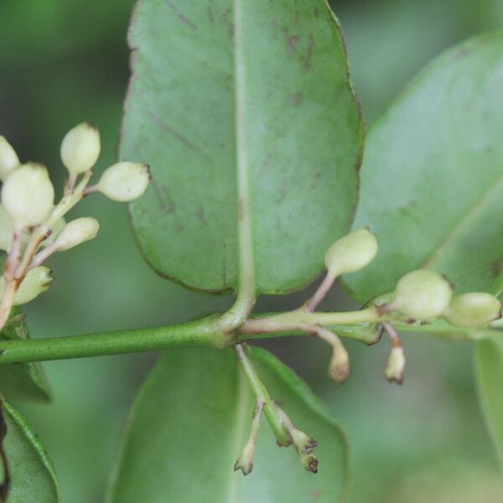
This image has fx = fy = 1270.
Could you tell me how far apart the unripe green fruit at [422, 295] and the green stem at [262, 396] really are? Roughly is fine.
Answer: About 1 in
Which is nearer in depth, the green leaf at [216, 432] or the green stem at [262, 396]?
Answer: The green stem
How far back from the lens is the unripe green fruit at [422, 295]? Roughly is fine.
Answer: About 6 in
